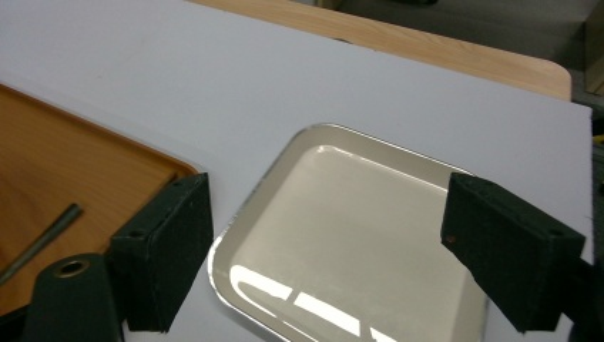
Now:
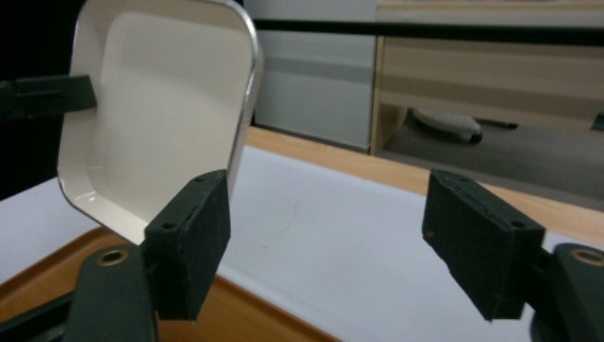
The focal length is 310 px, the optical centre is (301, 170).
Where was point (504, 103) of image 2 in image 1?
out of view
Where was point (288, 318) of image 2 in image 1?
[95, 127]
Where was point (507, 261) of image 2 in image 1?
on the gripper
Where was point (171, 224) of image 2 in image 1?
on the gripper
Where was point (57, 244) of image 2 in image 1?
out of view
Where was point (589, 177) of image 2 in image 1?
[534, 38]
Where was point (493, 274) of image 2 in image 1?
on the gripper
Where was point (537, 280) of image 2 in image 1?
on the gripper
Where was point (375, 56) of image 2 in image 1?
out of view
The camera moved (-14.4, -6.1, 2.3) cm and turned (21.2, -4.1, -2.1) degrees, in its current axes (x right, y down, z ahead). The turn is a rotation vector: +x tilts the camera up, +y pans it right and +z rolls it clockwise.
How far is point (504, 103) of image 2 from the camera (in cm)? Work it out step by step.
Same point in image 1: out of view, so can't triangulate
Depth ≈ 116.6 cm
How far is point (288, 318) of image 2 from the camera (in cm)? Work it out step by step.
Same point in image 1: (95, 127)
Lens distortion: small
Corrected for the turn = (95, 127) rotated by (-21.2, 4.1, 2.1) degrees = (123, 236)
Shift in x = 123 − 288 = -165 px
Pixels from centre = 123 − 301 = -178 px
Depth = (focal length × move right − pixels from centre × move ahead) / shift = (310 × (-14.4) − (-178) × 2.3) / (-165) = (-4464 − (-409.4)) / (-165) = -4054.6 / (-165) = 24.6 cm
